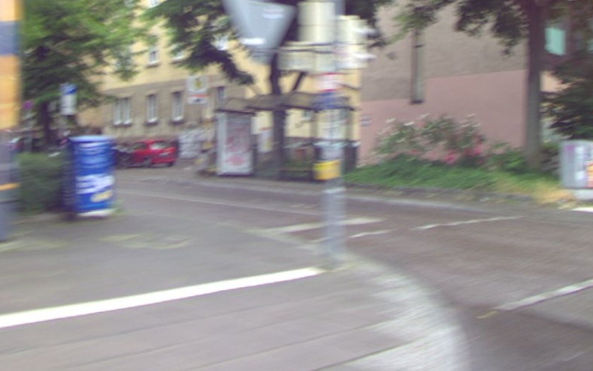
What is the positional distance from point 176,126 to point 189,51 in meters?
14.5

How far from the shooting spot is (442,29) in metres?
30.6

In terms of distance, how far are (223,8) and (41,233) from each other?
676 inches

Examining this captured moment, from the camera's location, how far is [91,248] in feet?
31.2

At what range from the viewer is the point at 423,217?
14.3 meters

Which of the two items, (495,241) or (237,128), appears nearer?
(495,241)

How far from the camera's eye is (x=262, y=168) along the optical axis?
87.4 feet

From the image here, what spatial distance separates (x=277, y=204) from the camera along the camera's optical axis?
16.7 metres

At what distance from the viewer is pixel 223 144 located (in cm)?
2542

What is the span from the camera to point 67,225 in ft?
38.1

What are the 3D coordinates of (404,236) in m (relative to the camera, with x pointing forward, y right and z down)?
(11.80, 1.61, 0.74)

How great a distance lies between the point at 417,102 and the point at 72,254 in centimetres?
2414

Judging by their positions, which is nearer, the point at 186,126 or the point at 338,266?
the point at 338,266

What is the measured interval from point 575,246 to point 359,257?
365 centimetres

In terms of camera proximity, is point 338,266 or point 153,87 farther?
point 153,87

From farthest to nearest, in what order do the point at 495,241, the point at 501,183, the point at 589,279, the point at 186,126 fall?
the point at 186,126 → the point at 501,183 → the point at 495,241 → the point at 589,279

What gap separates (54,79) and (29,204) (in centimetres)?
2466

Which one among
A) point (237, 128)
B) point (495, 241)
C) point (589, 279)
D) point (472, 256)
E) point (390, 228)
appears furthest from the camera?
point (237, 128)

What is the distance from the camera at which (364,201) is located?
18211mm

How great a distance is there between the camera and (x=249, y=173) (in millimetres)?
26382

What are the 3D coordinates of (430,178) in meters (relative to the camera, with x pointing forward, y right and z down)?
(20.29, 3.48, -0.21)

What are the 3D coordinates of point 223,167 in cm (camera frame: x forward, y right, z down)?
(2548, -253, -60)

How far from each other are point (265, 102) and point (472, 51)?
31.5 ft
